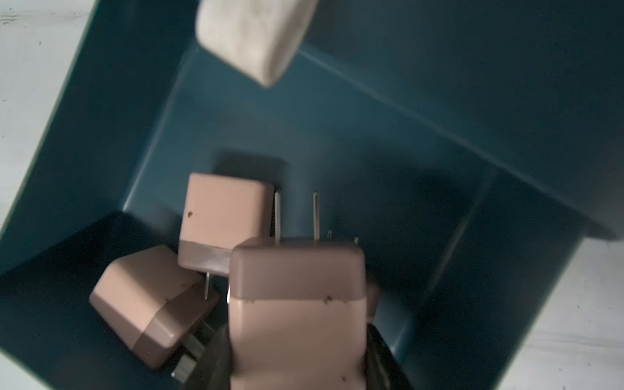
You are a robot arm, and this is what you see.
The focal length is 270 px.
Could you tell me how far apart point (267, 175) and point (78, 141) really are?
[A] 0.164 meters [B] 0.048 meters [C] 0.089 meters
[C]
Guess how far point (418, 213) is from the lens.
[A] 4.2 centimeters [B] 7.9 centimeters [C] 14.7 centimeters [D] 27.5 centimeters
[C]
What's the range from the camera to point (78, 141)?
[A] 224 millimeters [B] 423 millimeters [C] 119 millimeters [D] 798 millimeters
[C]
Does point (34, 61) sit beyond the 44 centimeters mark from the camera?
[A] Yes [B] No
[B]
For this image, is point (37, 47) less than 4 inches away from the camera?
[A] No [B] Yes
[A]
